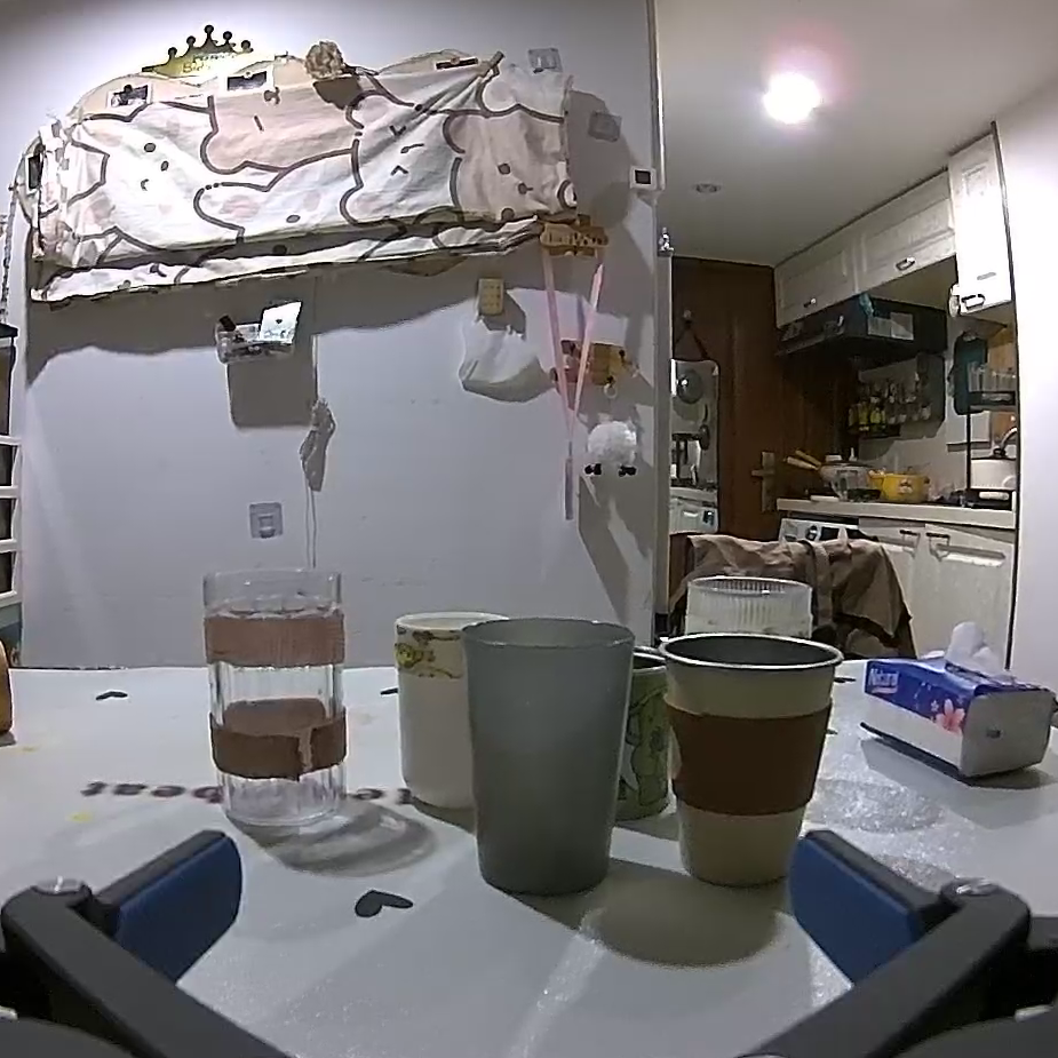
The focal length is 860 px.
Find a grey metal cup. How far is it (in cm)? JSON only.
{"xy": [546, 682], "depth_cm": 35.0}
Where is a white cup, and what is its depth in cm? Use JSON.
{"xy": [431, 661], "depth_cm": 45.2}
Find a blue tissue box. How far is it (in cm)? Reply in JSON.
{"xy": [977, 723], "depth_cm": 49.1}
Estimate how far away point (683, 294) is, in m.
3.55
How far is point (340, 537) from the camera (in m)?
1.44
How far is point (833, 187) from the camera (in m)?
2.49
